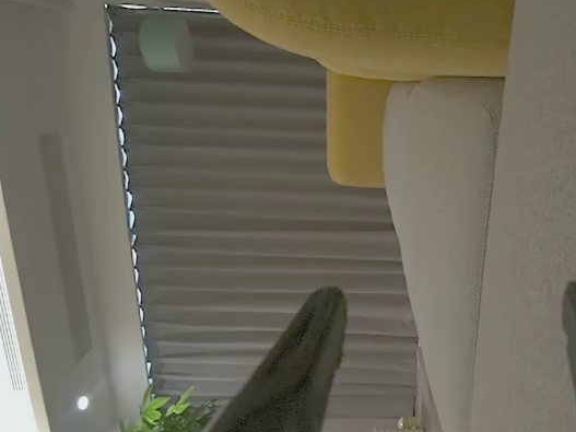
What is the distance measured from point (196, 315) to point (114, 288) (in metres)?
0.59

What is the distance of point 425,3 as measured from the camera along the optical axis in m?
0.52

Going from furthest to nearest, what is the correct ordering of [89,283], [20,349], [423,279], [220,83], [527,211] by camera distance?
[89,283]
[220,83]
[20,349]
[423,279]
[527,211]

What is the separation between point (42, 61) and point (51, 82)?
0.481 ft

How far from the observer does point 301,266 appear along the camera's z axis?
13.613ft

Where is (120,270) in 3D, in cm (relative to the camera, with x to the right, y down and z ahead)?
(-115.0, 40.4, 431.1)

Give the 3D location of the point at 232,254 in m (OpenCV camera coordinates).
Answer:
(-0.386, 0.286, 4.199)

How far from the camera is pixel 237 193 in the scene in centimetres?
408.1

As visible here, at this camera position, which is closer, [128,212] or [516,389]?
[516,389]

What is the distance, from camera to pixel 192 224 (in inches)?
164.81

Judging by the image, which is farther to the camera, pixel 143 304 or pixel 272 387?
pixel 143 304

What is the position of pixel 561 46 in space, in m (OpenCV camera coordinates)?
(0.136, -0.089, 0.257)

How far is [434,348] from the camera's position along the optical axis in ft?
2.65

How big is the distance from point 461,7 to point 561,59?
0.942ft

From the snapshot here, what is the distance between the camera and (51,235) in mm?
3874

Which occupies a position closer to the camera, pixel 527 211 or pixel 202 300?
pixel 527 211

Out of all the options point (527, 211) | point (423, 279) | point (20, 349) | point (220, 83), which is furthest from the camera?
point (220, 83)

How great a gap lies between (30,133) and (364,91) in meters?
2.02

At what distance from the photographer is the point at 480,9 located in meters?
0.51

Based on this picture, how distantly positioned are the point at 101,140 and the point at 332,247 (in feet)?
5.50

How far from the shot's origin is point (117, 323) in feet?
14.51

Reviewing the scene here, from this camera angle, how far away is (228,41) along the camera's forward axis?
151.24 inches

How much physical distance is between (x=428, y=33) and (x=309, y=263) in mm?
3641
